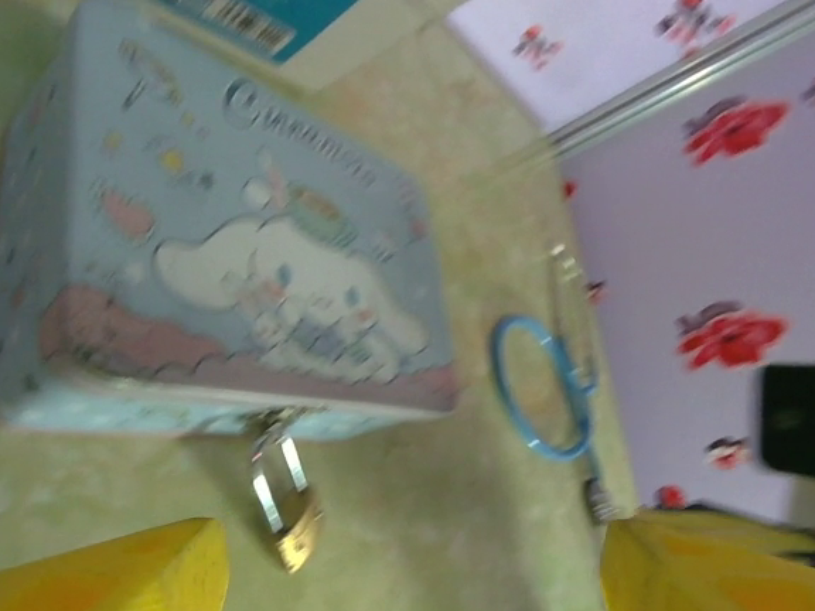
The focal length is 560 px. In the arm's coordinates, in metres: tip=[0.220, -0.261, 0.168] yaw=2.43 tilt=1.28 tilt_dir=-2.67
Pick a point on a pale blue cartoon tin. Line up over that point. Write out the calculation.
Pale blue cartoon tin: at (211, 260)
Going straight down, the gripper lands at: (37, 587)
Gap right in the image ≈ -0.010 m, ignoring height (the point only appears right of the landing spot because of the viewpoint)
Gap up in the image ≈ 0.089 m
Image right, in the arm's axes = (cos(yaw), sin(yaw)) = (cos(2.43), sin(2.43)) = (-0.757, 0.653)
Image up, in the arm's axes = (-sin(yaw), cos(yaw)) = (-0.653, -0.757)
Move = gap right × image right + gap up × image up = -0.010 × (-0.757, 0.653) + 0.089 × (-0.653, -0.757) = (-0.051, -0.074) m
Goal = tip + move = (0.220, -0.261) + (-0.051, -0.074) = (0.169, -0.335) m
Distance to move = √((-0.051)² + (-0.074)²) = 0.090 m
Already lined up (within 0.02 m)? 0.090 ≥ 0.02, so no
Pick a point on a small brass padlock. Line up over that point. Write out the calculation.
Small brass padlock: at (292, 519)
Going straight down, the gripper lands at: (37, 587)
Gap right in the image ≈ 0.081 m
Gap up in the image ≈ 0.037 m
Image right, in the arm's axes = (cos(yaw), sin(yaw)) = (cos(2.43), sin(2.43)) = (-0.757, 0.653)
Image up, in the arm's axes = (-sin(yaw), cos(yaw)) = (-0.653, -0.757)
Move = gap right × image right + gap up × image up = 0.081 × (-0.757, 0.653) + 0.037 × (-0.653, -0.757) = (-0.085, 0.025) m
Goal = tip + move = (0.220, -0.261) + (-0.085, 0.025) = (0.135, -0.236) m
Distance to move = √((-0.085)² + 0.025²) = 0.089 m
Already lined up (within 0.02 m)? 0.089 ≥ 0.02, so no
